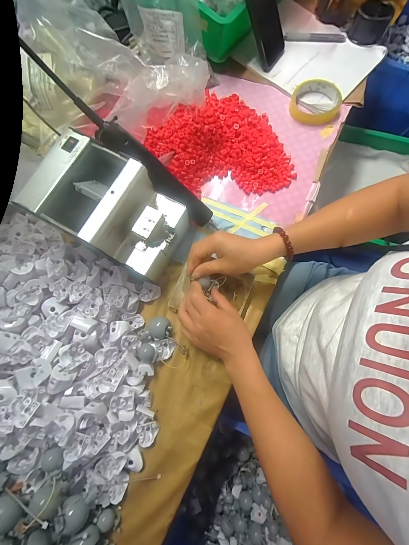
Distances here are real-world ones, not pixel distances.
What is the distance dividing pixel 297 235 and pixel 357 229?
0.248 ft

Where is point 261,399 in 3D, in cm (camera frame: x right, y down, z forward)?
(7.0, 15.6, 28.8)

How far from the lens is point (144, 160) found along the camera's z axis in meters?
0.350

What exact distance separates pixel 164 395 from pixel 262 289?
9.27 inches

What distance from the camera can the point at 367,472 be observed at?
6.21 inches

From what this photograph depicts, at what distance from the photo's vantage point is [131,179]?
30.1 cm

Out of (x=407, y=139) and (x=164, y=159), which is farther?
(x=407, y=139)

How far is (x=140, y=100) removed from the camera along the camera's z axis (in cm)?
34.6

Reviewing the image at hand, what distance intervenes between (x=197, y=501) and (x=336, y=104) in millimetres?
1005

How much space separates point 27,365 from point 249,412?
12.08 inches

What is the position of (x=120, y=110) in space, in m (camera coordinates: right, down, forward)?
(-0.127, -0.246, 0.356)

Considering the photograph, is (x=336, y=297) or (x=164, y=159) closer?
(x=336, y=297)

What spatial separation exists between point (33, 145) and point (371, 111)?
3.245ft

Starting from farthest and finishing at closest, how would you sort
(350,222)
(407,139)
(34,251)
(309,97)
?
(407,139)
(309,97)
(34,251)
(350,222)

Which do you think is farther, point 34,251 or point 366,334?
point 34,251

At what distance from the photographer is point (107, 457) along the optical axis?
334 millimetres

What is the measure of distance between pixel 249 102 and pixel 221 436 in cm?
83.6

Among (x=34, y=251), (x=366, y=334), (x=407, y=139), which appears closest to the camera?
(x=366, y=334)

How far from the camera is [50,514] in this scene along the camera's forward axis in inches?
11.41

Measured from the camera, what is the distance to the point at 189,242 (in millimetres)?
440

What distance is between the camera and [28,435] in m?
0.310

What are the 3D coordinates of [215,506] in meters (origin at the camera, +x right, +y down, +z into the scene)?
(0.029, 0.599, 0.601)

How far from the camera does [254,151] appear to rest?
440mm
